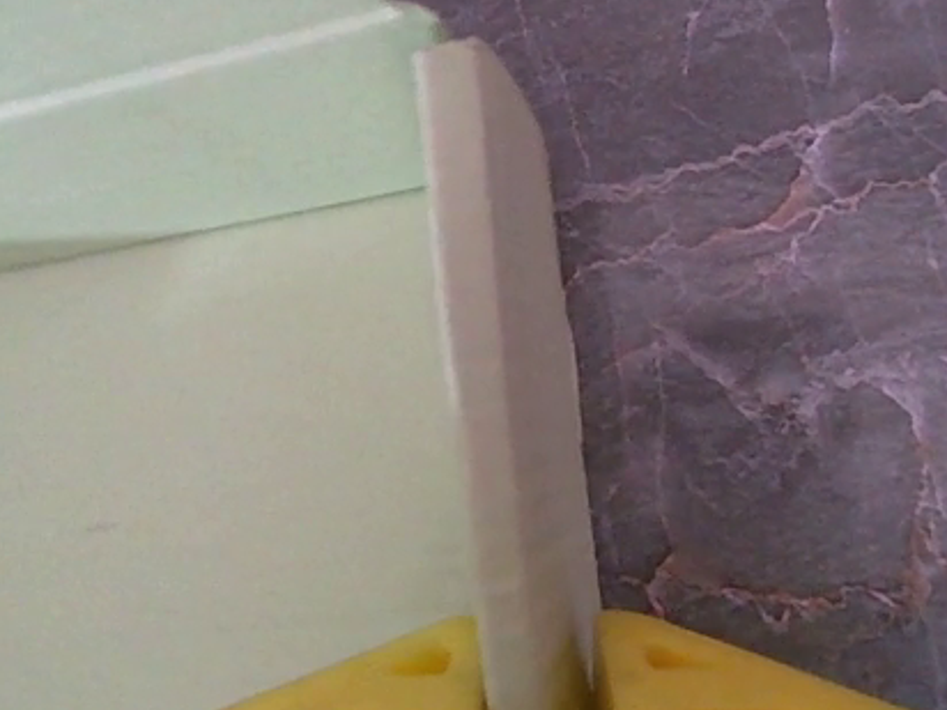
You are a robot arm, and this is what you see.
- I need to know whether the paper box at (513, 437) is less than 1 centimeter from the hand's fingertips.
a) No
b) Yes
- a
